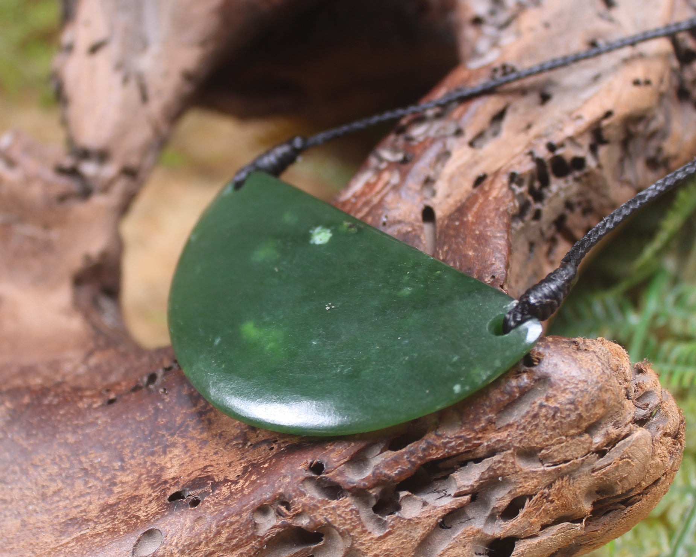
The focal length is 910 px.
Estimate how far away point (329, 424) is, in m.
0.111
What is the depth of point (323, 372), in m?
0.114
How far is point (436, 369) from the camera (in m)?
0.110
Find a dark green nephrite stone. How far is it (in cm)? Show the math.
Location: (327, 317)
Opposite edges: (174, 278), (514, 362)
Size in pixels = √((514 − 174)² + (362 − 278)²) = 350 px
Actual size ≈ 4.5 cm
Depth = focal length × actual size / size in pixels = 910 × 4.5 / 350 = 11.7 cm
